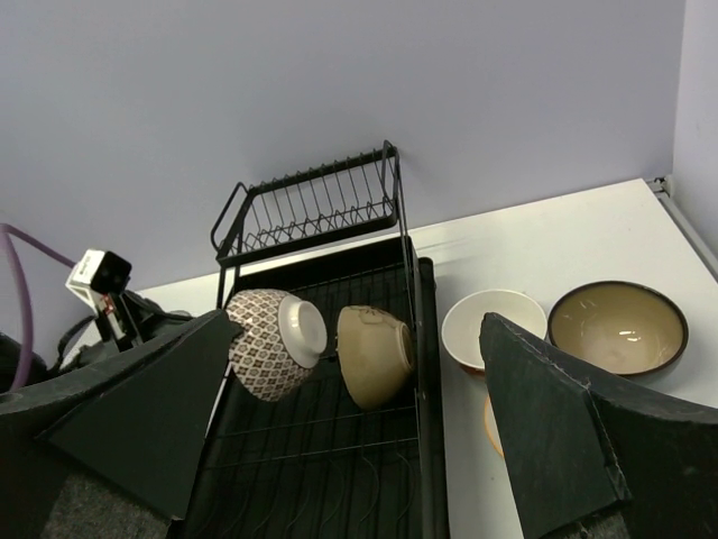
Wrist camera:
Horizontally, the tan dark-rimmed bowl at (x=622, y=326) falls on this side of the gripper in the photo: right
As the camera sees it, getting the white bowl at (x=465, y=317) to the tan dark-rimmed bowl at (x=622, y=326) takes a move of 154 mm to the right, 2 mm down and 67 mm back.
